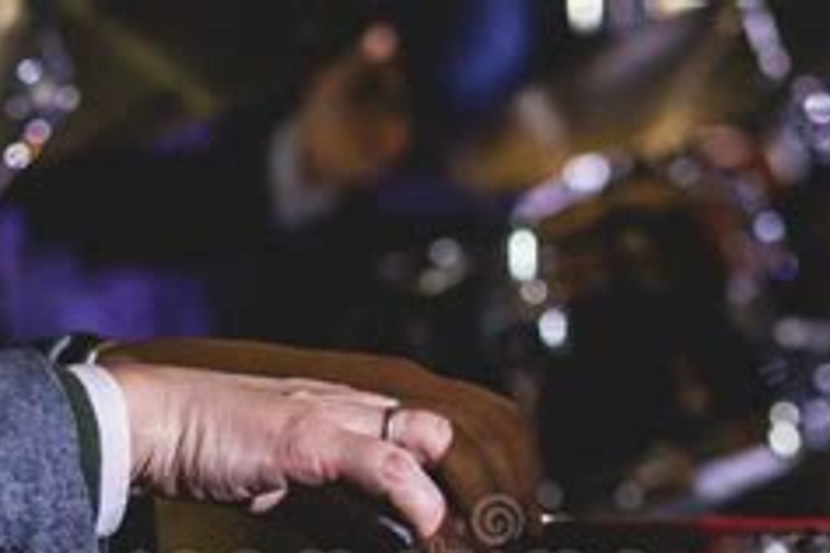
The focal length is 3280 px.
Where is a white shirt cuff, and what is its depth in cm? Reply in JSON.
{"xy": [110, 442], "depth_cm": 139.0}
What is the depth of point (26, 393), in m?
1.358
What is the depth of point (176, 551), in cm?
174.9
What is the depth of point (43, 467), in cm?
135.9
